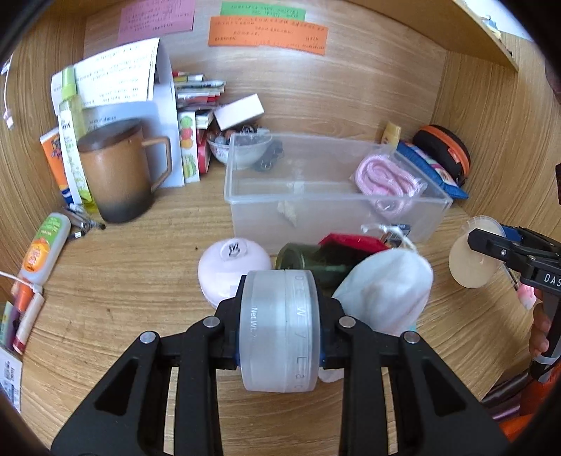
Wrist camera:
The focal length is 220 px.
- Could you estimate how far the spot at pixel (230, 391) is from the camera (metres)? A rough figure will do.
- ~0.12 metres.
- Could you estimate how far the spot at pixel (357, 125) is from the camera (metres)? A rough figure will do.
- ~0.41 metres.
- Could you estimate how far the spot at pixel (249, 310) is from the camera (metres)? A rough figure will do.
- ~0.08 metres.
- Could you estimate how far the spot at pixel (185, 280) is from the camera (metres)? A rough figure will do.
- ~0.18 metres.
